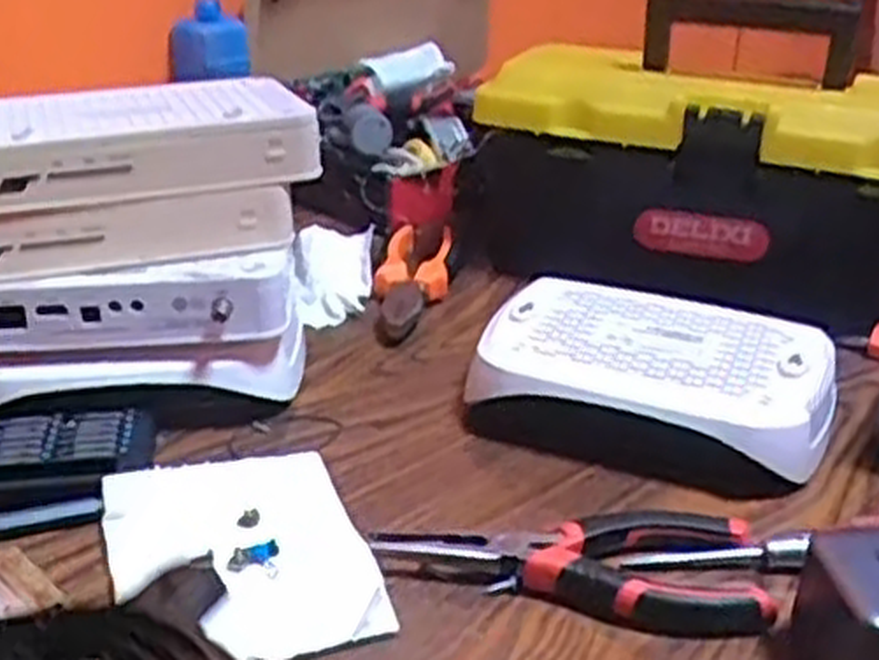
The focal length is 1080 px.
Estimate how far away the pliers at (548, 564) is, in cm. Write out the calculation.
Edges: (367, 539), (749, 536)
Real size parallel to the image plane ≈ 16.0 cm
Apparent size = √((749 - 367)² + (539 - 536)²) = 382 px
Distance from the camera = focal length · real size / apparent size = 1080 · 16.0 / 382 = 45.2 cm
